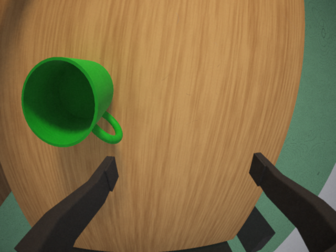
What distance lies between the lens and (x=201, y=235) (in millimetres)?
397

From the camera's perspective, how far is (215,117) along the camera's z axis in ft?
0.884

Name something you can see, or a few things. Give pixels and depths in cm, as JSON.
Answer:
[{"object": "mug", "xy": [68, 101], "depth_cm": 21.3}]

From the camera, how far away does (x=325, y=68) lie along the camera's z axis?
4.441ft

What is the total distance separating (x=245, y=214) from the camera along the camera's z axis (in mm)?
401

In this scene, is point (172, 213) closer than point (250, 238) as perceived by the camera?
Yes

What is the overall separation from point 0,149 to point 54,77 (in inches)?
9.42

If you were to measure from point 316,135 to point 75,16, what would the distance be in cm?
284.2

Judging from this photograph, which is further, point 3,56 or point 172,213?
point 172,213

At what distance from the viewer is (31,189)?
25.4 centimetres

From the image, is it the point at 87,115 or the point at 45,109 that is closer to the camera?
the point at 45,109

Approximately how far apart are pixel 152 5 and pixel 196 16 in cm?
6.8

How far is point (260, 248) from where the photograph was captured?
3.563ft

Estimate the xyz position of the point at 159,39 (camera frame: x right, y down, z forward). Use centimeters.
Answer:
(-1.2, -12.5, 21.1)

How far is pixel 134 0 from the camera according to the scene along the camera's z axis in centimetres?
18.3

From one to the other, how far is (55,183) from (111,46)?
27.8 centimetres

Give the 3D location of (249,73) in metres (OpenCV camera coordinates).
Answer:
(0.144, -0.093, 0.252)

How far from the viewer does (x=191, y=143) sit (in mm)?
278
